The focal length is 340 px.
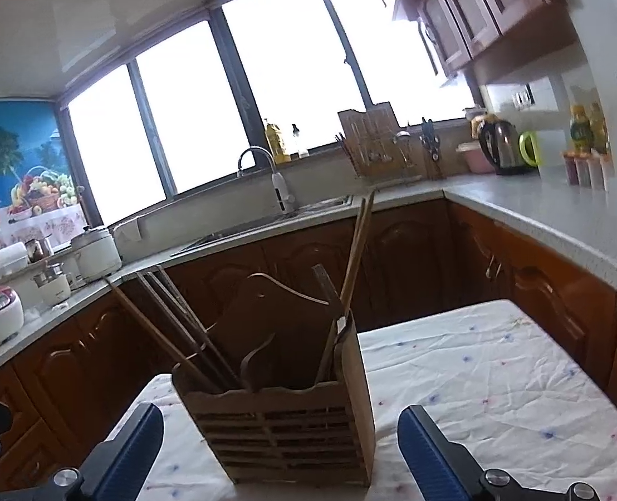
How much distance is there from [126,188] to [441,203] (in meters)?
1.97

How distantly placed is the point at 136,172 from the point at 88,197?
1.480 ft

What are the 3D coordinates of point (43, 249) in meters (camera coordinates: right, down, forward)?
(-1.483, -0.079, 1.522)

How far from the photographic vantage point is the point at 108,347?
4.046 ft

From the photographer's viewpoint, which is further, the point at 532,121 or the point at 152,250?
the point at 152,250

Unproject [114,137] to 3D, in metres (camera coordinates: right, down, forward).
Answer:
(-1.298, -0.846, 2.028)

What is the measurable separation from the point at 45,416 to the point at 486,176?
6.269 feet

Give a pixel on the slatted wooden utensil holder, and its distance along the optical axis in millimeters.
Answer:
(290,431), 239 millimeters

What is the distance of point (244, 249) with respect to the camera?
131.8 centimetres

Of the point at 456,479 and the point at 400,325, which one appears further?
the point at 400,325

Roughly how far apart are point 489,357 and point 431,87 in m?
1.79

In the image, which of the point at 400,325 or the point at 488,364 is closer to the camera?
the point at 488,364

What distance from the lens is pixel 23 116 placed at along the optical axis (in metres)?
1.60

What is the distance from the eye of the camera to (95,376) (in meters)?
1.11

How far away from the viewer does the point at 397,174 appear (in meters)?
1.53

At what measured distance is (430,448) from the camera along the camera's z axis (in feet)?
0.27

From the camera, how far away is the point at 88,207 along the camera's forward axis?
211.0 cm

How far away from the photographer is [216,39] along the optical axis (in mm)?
1797
